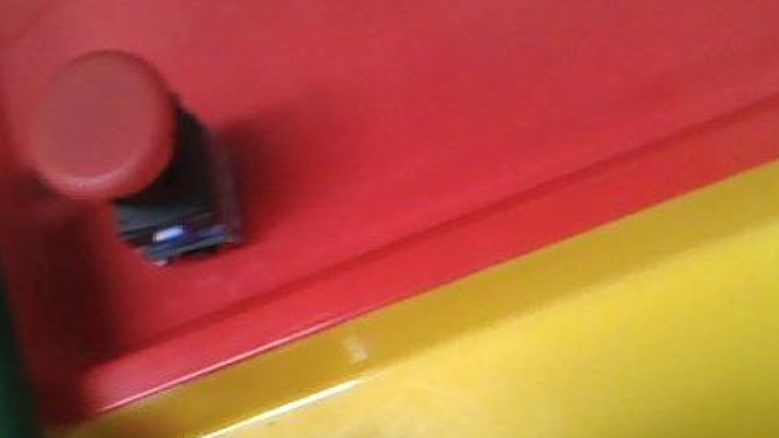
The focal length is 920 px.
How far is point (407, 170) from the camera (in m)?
0.292
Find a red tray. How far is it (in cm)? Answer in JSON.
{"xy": [440, 99], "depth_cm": 29.3}
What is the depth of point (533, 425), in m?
0.272
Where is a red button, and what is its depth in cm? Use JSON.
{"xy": [105, 125], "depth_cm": 23.2}
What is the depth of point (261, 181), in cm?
30.2
